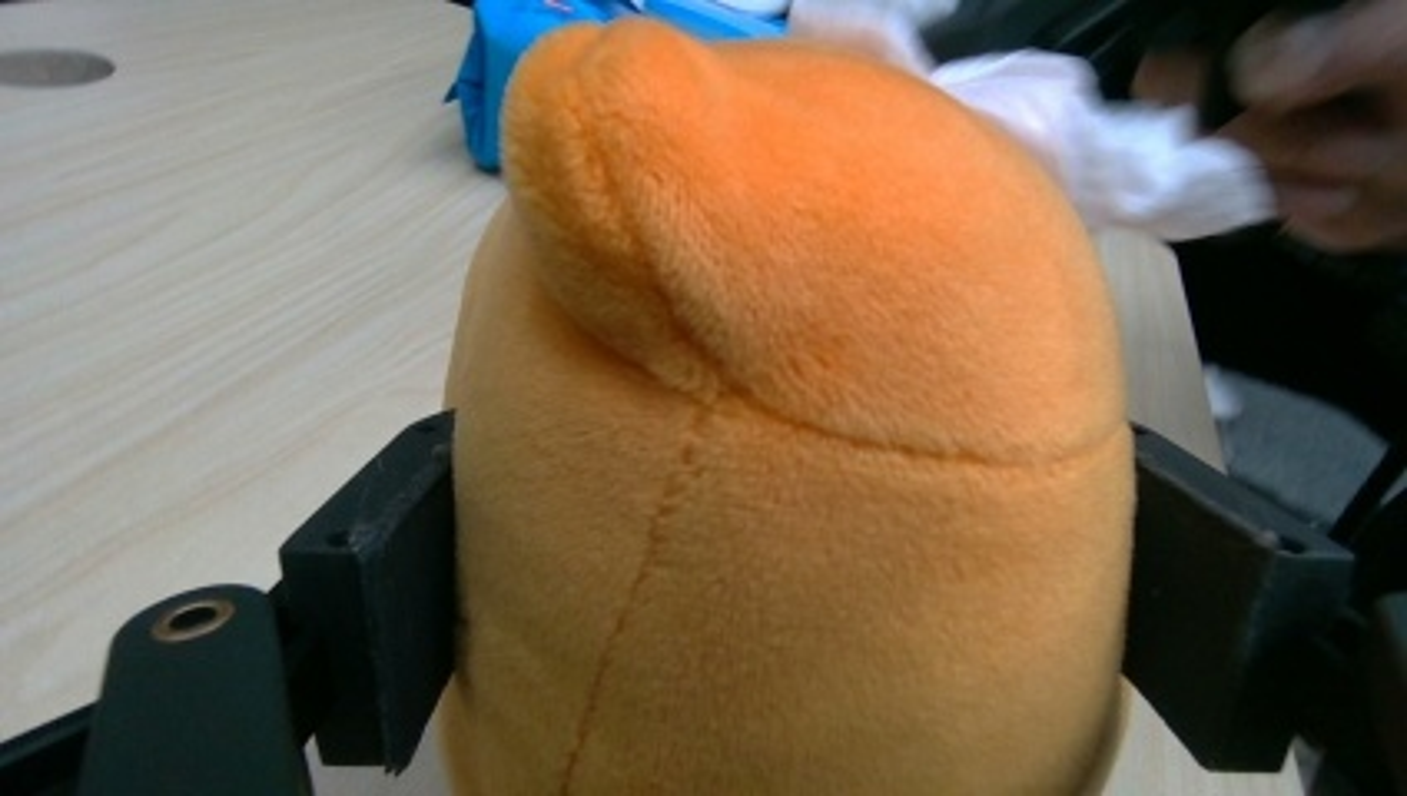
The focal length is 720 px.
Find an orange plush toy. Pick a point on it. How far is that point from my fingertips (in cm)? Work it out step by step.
Where the fingertips would meet: at (764, 446), depth ≈ 11.4 cm
Orange plush toy: at (794, 416), depth ≈ 5.7 cm
Ahead = object depth - fingertip depth = 5.7 - 11.4 = -5.7 cm
Right of the fingertips ≈ -0.2 cm
Down from the fingertips ≈ -0.6 cm
Straight-line distance = sqrt(ahead^2 + right^2 + down^2) = sqrt((-5.7)^2 + (-0.2)^2 + (-0.6)^2) = 5.7 cm
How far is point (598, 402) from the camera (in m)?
0.06
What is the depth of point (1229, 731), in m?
0.07
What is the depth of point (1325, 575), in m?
0.07
